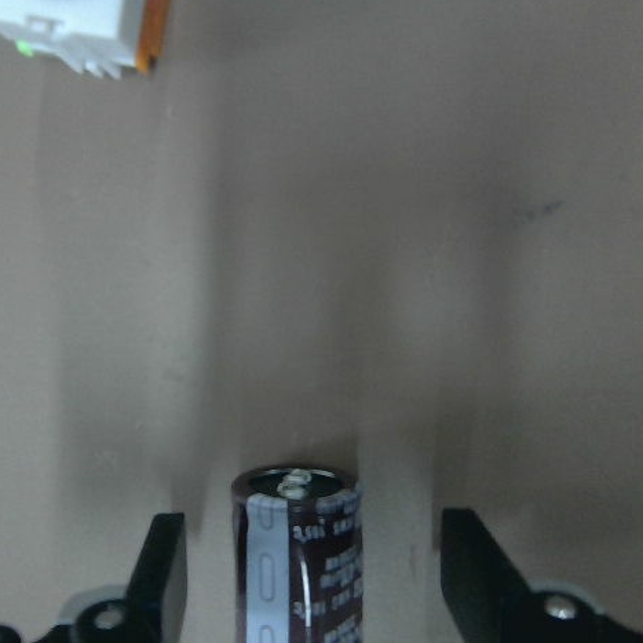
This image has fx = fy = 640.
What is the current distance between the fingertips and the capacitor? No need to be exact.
30mm

